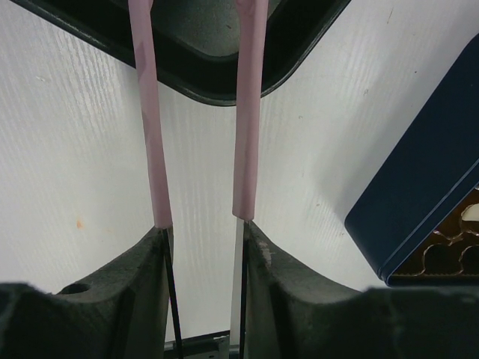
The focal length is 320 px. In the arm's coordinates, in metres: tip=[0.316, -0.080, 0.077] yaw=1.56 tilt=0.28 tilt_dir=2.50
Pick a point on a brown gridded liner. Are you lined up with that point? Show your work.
Brown gridded liner: pixel (470, 250)
Spot straight below the gripper: (187, 145)
Gap right in the image ≈ 0.232 m
Gap up in the image ≈ -0.107 m
Image right, in the arm's axes = (cos(yaw), sin(yaw)) = (cos(1.56), sin(1.56)) = (0.011, 1.000)
Image up, in the arm's axes = (-sin(yaw), cos(yaw)) = (-1.000, 0.011)
Move = gap right × image right + gap up × image up = 0.232 × (0.011, 1.000) + (-0.107) × (-1.000, 0.011) = (0.110, 0.231) m
Target = tip + move = (0.316, -0.080) + (0.110, 0.231) = (0.426, 0.151) m
Distance to move = √(0.110² + 0.231²) = 0.256 m
Lined up (within 0.02 m)? 0.256 ≥ 0.02, so no
